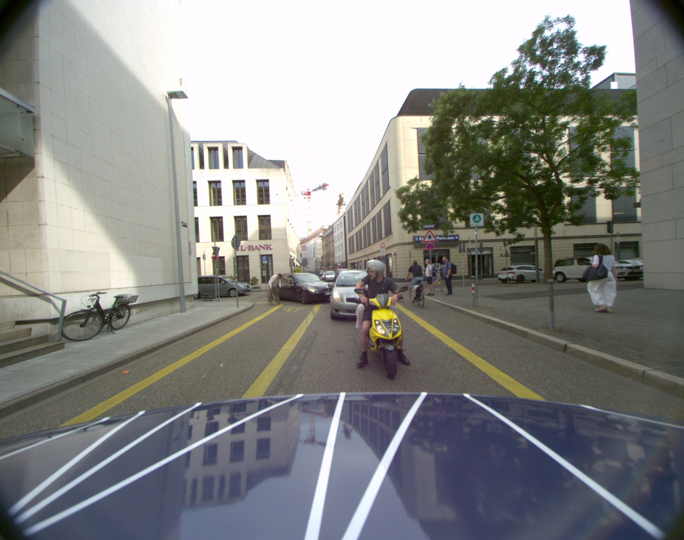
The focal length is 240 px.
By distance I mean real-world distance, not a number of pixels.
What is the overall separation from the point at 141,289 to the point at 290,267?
16617 millimetres

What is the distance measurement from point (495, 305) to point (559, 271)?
40.8ft

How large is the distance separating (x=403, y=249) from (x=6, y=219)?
81.7ft

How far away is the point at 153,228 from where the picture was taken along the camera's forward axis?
8.43 m

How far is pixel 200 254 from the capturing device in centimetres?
2424

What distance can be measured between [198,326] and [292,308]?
401cm

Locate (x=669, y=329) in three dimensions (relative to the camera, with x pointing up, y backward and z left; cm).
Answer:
(-113, -477, -648)

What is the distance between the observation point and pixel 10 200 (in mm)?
5010

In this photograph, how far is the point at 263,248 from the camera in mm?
24668

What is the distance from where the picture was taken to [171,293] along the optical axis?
920cm

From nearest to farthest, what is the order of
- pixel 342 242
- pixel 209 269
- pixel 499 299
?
1. pixel 499 299
2. pixel 209 269
3. pixel 342 242

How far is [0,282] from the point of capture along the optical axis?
16.1 ft

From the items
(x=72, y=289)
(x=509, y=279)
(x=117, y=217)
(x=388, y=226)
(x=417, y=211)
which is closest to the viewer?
(x=72, y=289)

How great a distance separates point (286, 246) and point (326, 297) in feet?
50.5

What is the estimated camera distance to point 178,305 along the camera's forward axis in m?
9.83

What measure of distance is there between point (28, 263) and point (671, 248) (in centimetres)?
1796

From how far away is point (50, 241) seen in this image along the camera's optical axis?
17.2 ft

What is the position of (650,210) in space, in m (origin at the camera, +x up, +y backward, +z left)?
(2.22, -8.56, -10.94)

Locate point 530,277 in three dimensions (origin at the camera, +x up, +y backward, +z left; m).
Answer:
(-0.40, -19.16, -14.89)

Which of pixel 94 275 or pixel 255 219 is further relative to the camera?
pixel 255 219

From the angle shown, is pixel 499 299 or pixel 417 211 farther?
pixel 417 211

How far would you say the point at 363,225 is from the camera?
46227 millimetres

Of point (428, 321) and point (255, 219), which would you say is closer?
point (428, 321)
